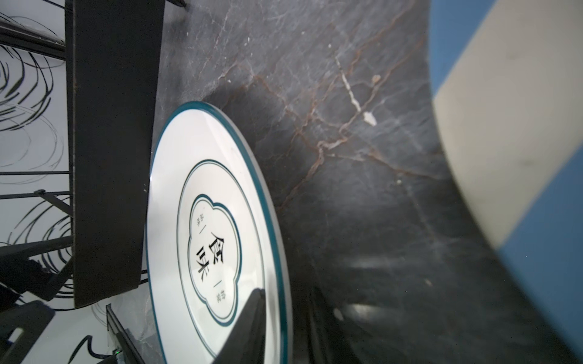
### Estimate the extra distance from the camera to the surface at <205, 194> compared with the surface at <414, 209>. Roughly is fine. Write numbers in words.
Eight centimetres

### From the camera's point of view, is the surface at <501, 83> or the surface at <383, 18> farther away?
The surface at <383, 18>

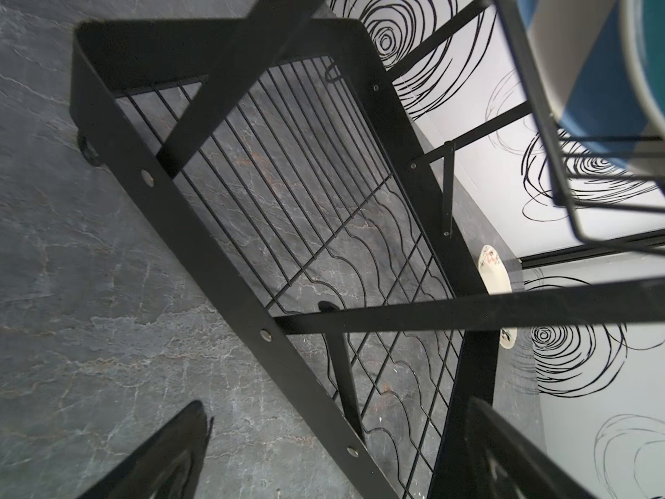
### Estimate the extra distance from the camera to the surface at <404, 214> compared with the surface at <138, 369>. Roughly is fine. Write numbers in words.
Twenty-four centimetres

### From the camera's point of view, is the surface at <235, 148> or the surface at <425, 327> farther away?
The surface at <235, 148>

